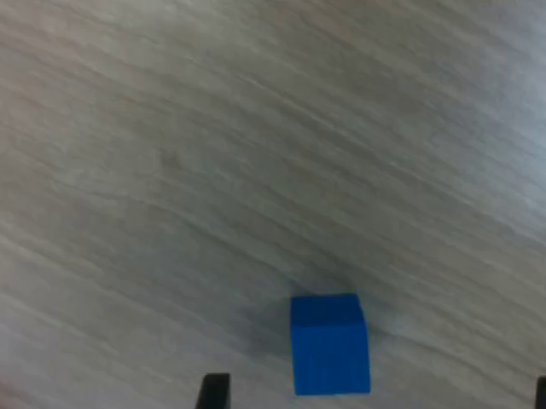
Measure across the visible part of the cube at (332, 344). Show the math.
Actual span ≈ 2.5 cm
Edges: (291, 347), (367, 342)
Span in the image = √((367 - 291)² + (347 - 342)²) = 76 px
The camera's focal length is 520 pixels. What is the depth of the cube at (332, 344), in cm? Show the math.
Depth = focal length × actual span / span in the image = 520 × 2.5 / 76 = 17.1 cm
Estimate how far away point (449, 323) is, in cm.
19.8
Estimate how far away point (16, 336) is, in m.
0.202
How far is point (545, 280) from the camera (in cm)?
19.4
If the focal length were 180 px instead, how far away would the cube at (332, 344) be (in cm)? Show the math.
Depth = focal length × actual span / span in the image = 180 × 2.5 / 76 = 5.9 cm
